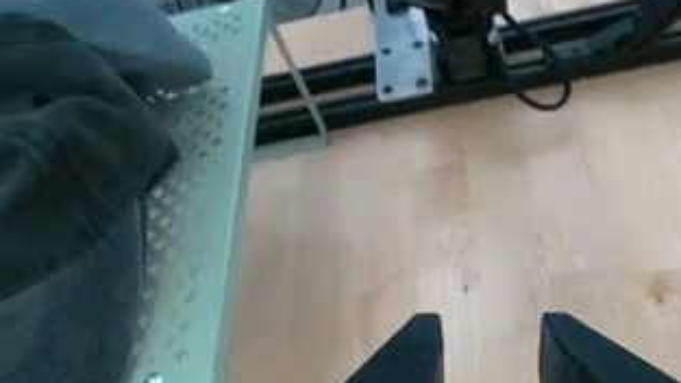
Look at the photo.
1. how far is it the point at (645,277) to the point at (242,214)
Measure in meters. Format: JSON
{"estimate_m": 0.271}
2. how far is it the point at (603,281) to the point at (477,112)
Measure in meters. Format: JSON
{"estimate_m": 0.206}
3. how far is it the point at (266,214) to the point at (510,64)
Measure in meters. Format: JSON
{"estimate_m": 0.251}
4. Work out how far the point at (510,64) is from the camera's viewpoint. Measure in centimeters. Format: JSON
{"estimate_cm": 61.9}
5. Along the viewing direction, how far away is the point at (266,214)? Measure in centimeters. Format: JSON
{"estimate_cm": 60.8}
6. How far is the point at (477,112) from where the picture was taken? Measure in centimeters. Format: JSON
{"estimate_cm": 61.5}
